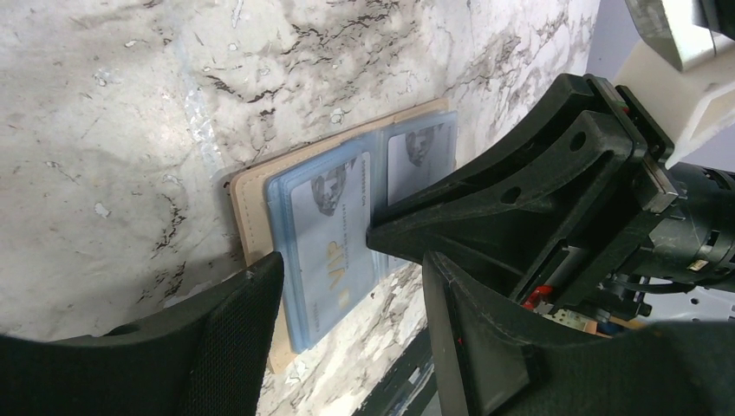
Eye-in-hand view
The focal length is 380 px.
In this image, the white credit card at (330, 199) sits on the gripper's left.
